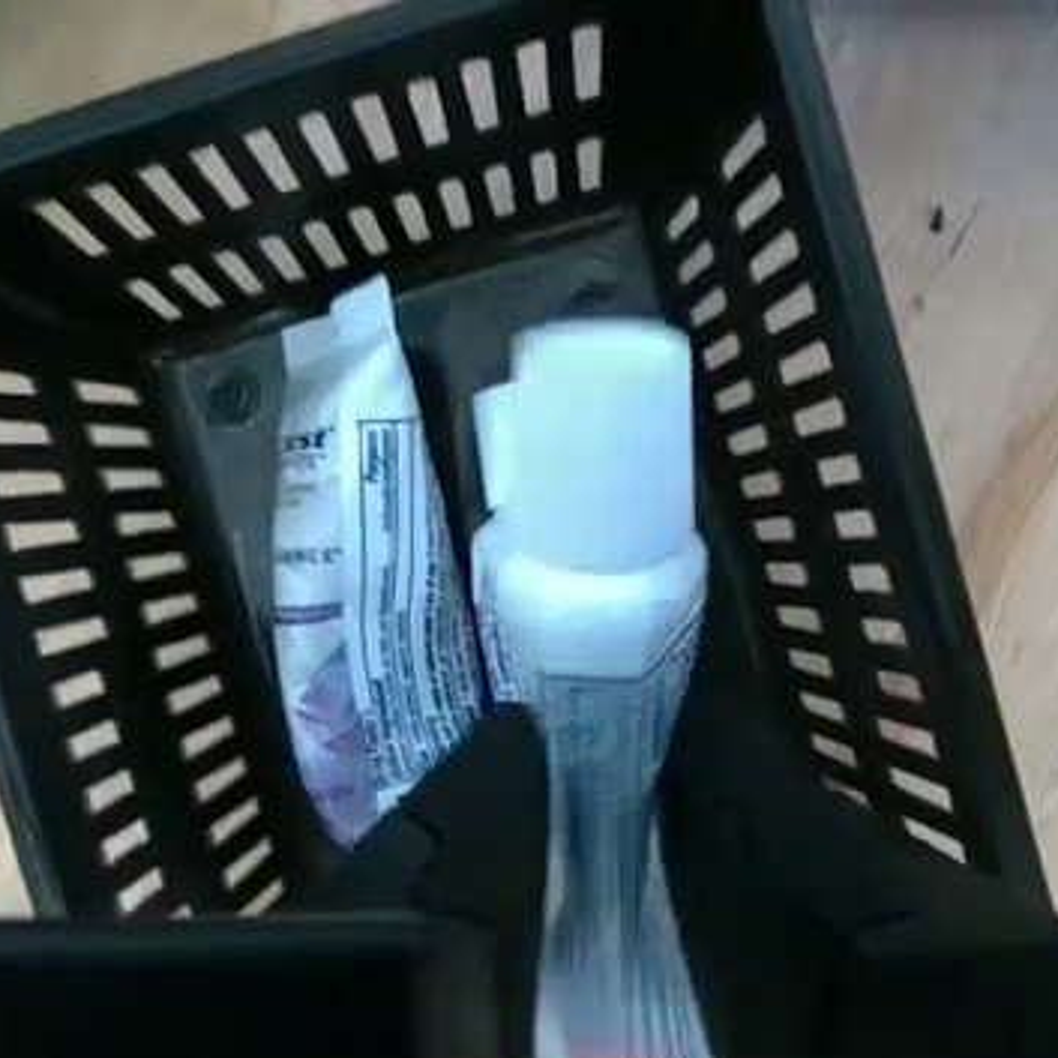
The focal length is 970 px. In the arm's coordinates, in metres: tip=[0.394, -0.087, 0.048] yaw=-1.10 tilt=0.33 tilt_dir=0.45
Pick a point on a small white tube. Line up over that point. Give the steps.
Small white tube: pixel (603, 705)
Going straight down, the gripper lands at: (595, 717)
Offset right in the image ≈ 0.000 m
Offset up in the image ≈ 0.004 m
Image right, in the arm's axes = (cos(yaw), sin(yaw)) = (cos(-1.10), sin(-1.10)) = (0.454, -0.891)
Image up, in the arm's axes = (-sin(yaw), cos(yaw)) = (0.891, 0.454)
Move = offset right × image right + offset up × image up = 0.000 × (0.454, -0.891) + 0.004 × (0.891, 0.454) = (0.004, 0.002) m
New position = tip + move = (0.394, -0.087) + (0.004, 0.002) = (0.398, -0.085) m
Distance to move = √(0.004² + 0.002²) = 0.004 m
Lined up already (within 0.02 m)? 0.004 < 0.02, so yes
